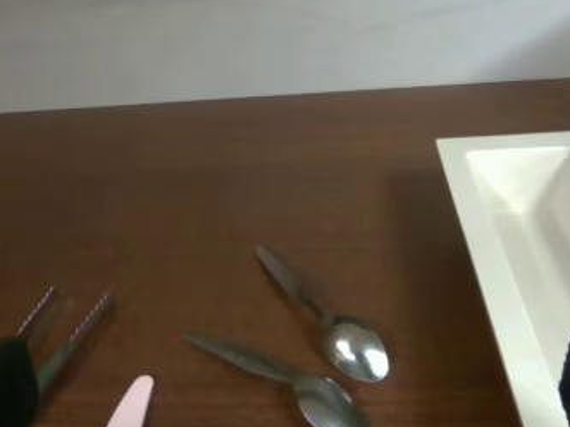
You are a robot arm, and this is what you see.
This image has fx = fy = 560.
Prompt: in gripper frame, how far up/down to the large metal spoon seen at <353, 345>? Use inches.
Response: 5.6 inches down

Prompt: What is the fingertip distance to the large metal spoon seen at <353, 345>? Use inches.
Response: roughly 8.3 inches

